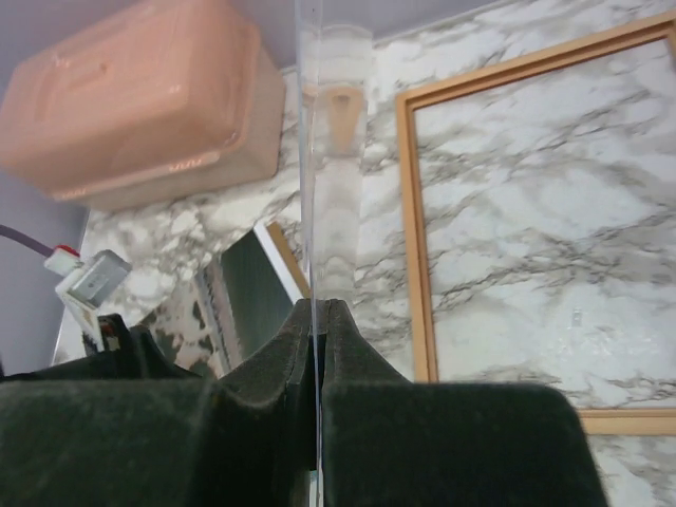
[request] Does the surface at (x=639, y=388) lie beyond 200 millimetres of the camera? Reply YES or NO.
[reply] YES.
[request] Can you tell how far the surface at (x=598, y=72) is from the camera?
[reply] 486 millimetres.
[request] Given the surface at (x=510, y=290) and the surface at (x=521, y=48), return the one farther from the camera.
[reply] The surface at (x=521, y=48).
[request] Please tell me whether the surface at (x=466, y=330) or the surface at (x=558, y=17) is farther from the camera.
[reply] The surface at (x=558, y=17).
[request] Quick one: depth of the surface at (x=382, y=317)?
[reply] 505 millimetres.
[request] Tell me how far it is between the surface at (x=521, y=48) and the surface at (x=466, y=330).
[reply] 376 millimetres.
